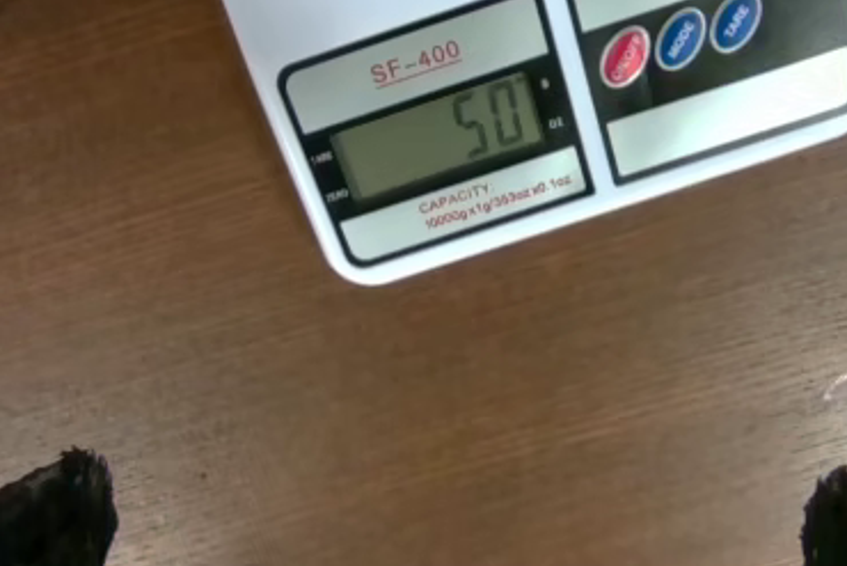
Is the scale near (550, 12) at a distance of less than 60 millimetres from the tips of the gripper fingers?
no

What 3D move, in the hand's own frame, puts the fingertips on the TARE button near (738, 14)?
right: 67 millimetres, then up: 42 millimetres, then forward: 120 millimetres

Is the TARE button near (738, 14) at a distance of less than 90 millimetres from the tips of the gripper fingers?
no

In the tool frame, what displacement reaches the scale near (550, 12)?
right: 19 millimetres, then up: 43 millimetres, then forward: 117 millimetres

